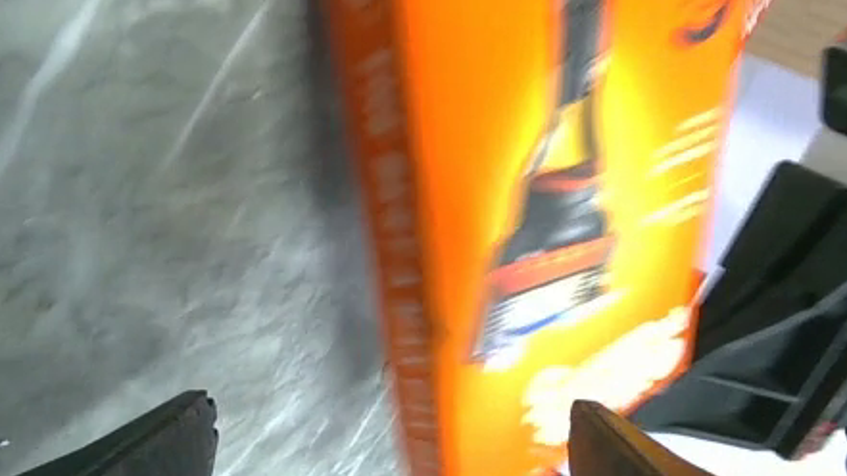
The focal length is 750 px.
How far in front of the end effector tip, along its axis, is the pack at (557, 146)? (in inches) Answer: 1.8 in
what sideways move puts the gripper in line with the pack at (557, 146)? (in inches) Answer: right 1.3 in
